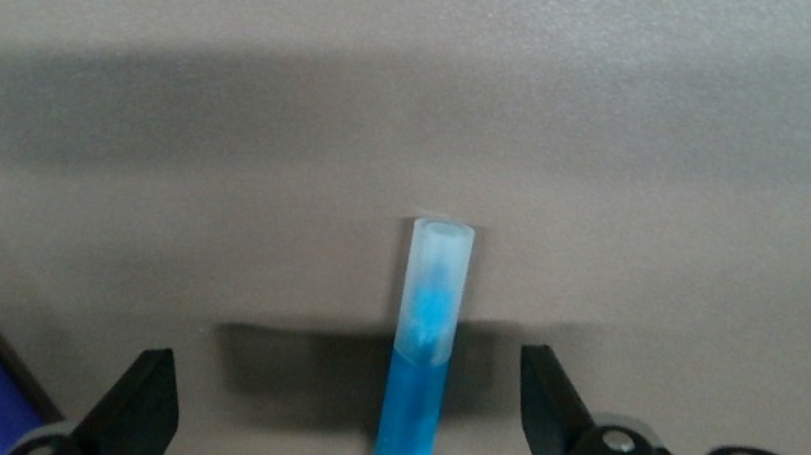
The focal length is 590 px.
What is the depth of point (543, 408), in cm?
12.6
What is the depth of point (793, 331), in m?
0.156
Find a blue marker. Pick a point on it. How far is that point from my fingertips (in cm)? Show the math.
Where the fingertips would meet: pixel (349, 357), depth: about 16.4 cm
Blue marker: pixel (424, 383), depth: about 15.2 cm
Forward = object depth - fingertip depth = 15.2 - 16.4 = -1.2 cm
Right of the fingertips: about 2.0 cm
Down from the fingertips: about 0.2 cm
Distance = sqrt(forward^2 + right^2 + down^2) = sqrt((-1.2)^2 + 2.0^2 + 0.2^2) = 2.3 cm
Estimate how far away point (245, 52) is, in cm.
14.8
